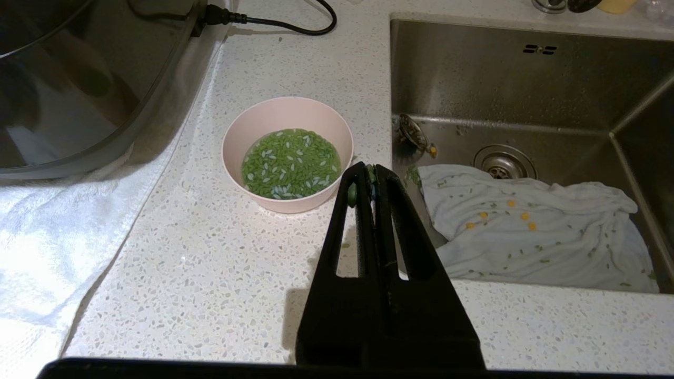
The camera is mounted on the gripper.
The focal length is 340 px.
[request] Are the camera and the white towel at (52, 237) separated by more than 20 cm? Return a boolean.
[reply] true
[request] need distance the white towel at (52, 237) to the spot at (580, 82)
Measure in centimetres.
[reply] approximately 76 cm
[request] What depth would a depth sensor at the camera report for the spot at (454, 273) in centimetres?
[reply] approximately 50 cm
[request] Quick one: depth of the spot at (551, 259) in centimetres?
[reply] approximately 53 cm
